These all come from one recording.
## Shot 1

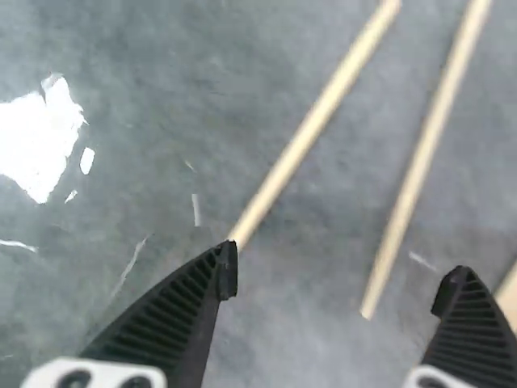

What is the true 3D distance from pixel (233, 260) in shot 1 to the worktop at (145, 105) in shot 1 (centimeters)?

approx. 6.8cm

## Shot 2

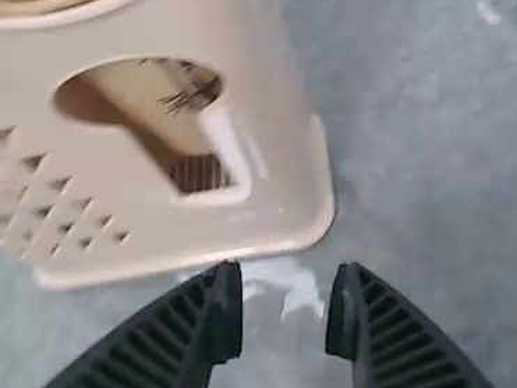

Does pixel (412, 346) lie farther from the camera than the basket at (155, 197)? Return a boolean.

false

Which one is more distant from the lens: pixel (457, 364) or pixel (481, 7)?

pixel (481, 7)

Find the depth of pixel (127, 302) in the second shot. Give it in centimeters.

approx. 29.0cm

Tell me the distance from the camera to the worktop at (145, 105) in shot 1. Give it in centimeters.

approx. 13.9cm

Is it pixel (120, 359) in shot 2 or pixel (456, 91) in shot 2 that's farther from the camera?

pixel (456, 91) in shot 2

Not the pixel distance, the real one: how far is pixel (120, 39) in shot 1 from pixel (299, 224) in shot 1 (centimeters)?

approx. 9.8cm

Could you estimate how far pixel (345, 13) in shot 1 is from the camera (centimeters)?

approx. 13.6cm

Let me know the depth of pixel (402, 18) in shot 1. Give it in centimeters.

approx. 13.7cm

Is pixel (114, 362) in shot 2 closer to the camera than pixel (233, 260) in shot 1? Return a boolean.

true

